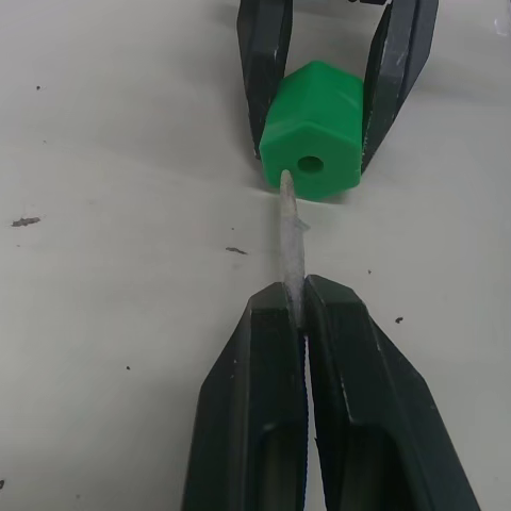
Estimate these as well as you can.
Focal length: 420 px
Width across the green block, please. 0.026 meters
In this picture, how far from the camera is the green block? 0.105 meters
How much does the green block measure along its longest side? 0.038 meters
